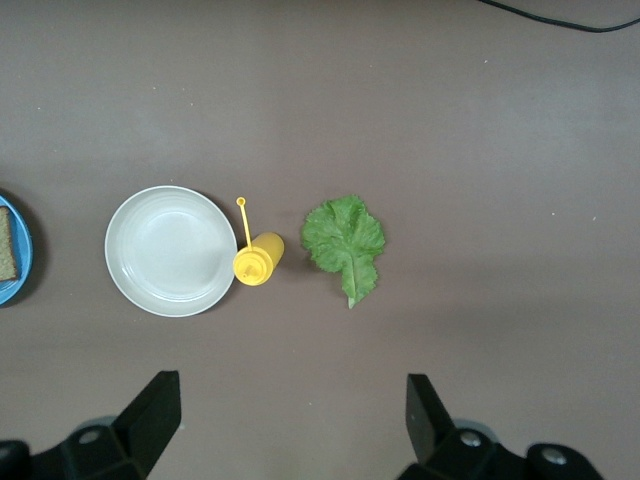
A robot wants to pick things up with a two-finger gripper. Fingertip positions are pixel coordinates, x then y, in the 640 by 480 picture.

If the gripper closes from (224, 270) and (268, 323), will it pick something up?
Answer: No

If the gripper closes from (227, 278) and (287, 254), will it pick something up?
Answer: Yes

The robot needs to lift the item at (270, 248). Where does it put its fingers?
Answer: [[234, 231], [277, 287]]

